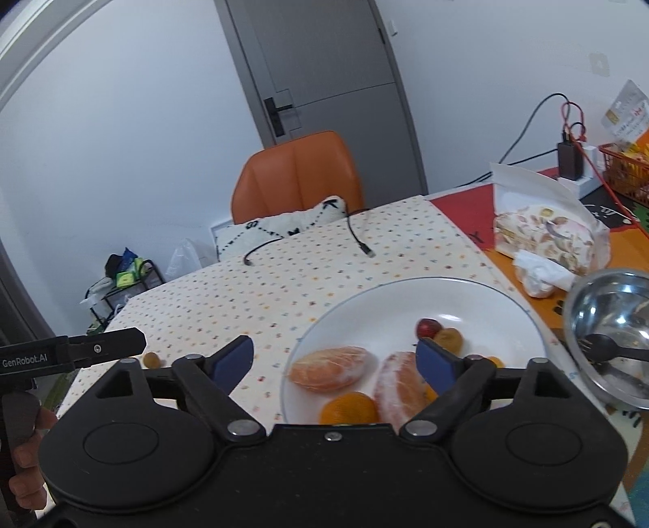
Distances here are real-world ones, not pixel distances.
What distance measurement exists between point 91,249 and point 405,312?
2.354 meters

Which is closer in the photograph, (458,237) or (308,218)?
(458,237)

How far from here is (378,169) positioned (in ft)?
5.797

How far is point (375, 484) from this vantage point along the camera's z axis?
0.137ft

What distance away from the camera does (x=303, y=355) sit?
25.9 cm

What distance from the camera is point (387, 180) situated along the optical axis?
1803 mm

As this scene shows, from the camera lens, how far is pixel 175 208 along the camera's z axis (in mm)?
1704

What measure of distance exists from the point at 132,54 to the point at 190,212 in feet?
3.828

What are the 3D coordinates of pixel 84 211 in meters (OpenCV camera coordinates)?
(-1.775, -0.401, 1.582)

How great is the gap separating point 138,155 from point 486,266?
1965 mm

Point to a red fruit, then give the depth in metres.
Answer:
[428, 327], 0.252 metres

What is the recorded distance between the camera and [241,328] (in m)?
0.383

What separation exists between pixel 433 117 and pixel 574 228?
136.5 centimetres

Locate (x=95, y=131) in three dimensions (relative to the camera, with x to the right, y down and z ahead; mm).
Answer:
(-1563, -896, 1365)

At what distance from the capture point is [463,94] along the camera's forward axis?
99.3 cm

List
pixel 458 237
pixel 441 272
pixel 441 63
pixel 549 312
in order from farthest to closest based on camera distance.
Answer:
pixel 441 63 → pixel 458 237 → pixel 441 272 → pixel 549 312

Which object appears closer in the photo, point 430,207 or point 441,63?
point 430,207

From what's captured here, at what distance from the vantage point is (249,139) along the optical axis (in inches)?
62.79
